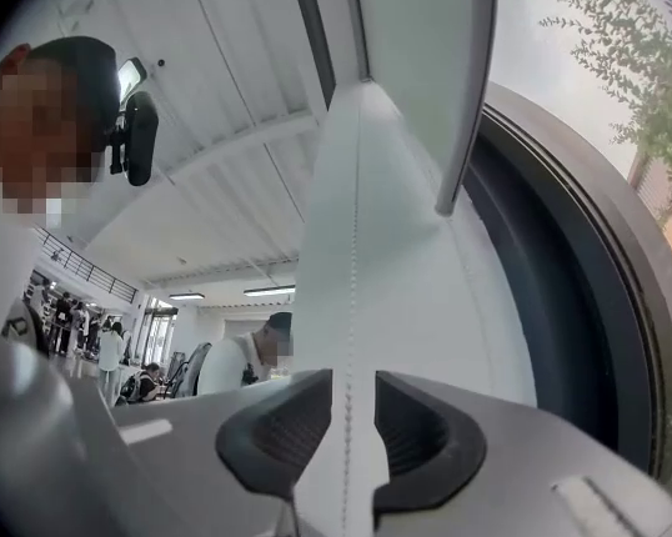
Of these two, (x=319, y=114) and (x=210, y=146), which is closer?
(x=319, y=114)

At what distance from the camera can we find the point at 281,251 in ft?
9.360

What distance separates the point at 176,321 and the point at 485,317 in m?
5.806

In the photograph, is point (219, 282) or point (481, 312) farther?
point (219, 282)

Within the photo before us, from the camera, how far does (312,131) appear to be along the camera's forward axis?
1355 millimetres

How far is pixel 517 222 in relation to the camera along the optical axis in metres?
0.141

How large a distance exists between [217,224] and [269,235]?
699 millimetres

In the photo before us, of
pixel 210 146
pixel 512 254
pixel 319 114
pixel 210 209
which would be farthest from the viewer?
pixel 210 209

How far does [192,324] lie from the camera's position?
4.099 m

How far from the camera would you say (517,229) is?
0.139 m

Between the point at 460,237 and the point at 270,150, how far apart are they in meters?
1.790

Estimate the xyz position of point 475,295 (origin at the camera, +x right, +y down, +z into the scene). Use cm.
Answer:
(13.2, 2.4, 15.1)

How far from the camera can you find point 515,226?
14.2 cm

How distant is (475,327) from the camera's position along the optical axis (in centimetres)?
14.0

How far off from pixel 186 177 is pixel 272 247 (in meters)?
1.460

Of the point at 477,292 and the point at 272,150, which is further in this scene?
the point at 272,150

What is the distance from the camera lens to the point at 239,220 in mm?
2239

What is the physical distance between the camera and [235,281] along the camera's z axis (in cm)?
325.9

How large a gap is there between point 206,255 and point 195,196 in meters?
1.332

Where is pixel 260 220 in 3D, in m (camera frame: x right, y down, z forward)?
(-0.939, -0.601, 2.258)

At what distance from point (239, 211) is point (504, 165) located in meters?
2.438

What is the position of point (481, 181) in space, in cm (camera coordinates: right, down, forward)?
(17.6, -11.1, 18.5)

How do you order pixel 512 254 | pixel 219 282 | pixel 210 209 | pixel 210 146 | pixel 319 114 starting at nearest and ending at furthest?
pixel 512 254, pixel 319 114, pixel 210 146, pixel 210 209, pixel 219 282
